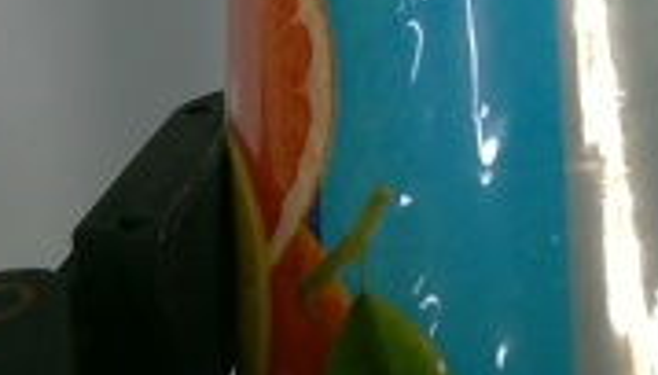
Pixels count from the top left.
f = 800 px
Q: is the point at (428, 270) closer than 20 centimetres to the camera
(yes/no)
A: Yes
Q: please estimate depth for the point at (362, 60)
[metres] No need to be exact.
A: Approx. 0.07 metres
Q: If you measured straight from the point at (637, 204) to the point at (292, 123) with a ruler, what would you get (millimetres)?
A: Approx. 30 millimetres
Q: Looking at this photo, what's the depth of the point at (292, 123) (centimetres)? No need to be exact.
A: Approx. 7 centimetres
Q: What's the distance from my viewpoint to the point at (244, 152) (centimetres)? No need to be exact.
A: Approx. 8 centimetres
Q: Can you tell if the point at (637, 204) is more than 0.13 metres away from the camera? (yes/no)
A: No
